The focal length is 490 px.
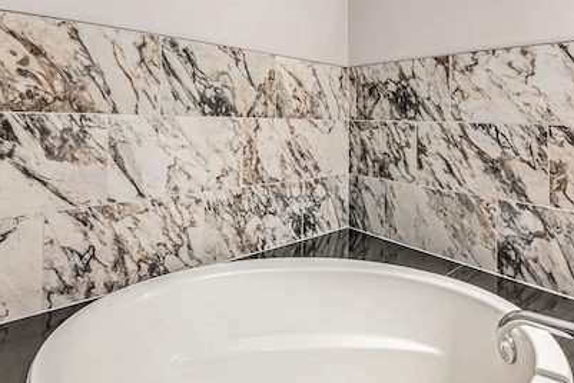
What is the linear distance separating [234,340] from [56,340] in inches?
24.8

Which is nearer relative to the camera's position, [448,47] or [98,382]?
[98,382]

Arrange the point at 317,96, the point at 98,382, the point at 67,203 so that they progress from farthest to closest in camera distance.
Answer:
the point at 317,96 > the point at 67,203 > the point at 98,382

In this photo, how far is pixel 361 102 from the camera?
2237mm

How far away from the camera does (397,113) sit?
2049 mm

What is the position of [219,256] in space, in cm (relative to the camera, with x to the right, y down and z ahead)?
(-25, 24, 178)

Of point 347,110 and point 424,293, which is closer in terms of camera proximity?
point 424,293

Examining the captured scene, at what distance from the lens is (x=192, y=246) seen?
5.54 feet

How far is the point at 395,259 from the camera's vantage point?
1840mm

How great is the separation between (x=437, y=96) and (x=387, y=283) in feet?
2.51

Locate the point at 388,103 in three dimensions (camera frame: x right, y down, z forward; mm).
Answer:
(432, -368, 2095)

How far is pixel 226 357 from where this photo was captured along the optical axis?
152cm

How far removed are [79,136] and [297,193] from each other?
3.03 feet

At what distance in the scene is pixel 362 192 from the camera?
2241mm

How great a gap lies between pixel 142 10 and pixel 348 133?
3.52 ft

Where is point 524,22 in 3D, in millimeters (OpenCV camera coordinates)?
(762, -539, 1599)

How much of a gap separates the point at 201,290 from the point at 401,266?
2.27 feet

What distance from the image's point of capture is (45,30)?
1.35 meters

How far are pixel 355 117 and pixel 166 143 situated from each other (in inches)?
38.7

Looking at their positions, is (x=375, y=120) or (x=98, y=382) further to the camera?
(x=375, y=120)

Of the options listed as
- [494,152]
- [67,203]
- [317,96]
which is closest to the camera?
[67,203]

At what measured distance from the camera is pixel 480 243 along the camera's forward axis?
1.73 meters

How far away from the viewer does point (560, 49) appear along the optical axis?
150 centimetres
